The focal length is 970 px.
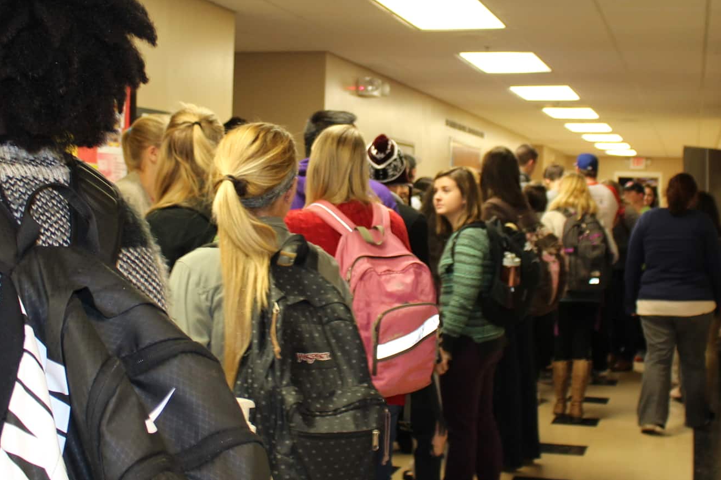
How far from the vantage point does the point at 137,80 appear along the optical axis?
110 centimetres

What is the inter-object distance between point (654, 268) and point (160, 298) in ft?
15.8

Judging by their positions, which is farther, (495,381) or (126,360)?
(495,381)

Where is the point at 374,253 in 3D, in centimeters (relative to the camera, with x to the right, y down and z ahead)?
(4, 4, 269)

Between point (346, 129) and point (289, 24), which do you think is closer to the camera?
point (346, 129)

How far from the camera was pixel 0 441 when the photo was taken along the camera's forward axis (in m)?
0.81

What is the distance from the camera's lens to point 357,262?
2.67 meters

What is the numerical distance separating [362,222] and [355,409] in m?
0.88

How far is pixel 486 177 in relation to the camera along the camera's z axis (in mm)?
4124

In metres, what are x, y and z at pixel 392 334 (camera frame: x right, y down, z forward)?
(0.09, 0.25, 2.63)

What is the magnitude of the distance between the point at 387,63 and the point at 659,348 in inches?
176

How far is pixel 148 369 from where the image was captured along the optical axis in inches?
34.2

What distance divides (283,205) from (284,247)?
0.65 feet

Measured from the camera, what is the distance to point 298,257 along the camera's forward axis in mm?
2057

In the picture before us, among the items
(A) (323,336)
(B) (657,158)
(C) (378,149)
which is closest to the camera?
(A) (323,336)

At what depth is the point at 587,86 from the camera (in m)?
10.3

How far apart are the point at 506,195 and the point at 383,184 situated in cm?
52

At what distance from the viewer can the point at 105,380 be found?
2.71ft

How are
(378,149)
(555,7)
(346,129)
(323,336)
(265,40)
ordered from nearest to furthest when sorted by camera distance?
(323,336)
(346,129)
(378,149)
(555,7)
(265,40)

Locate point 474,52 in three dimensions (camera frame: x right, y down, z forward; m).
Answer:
(0.97, -1.59, 8.19)

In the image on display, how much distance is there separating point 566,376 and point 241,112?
4216 millimetres

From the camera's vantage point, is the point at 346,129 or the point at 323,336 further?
the point at 346,129

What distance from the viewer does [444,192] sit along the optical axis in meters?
3.93
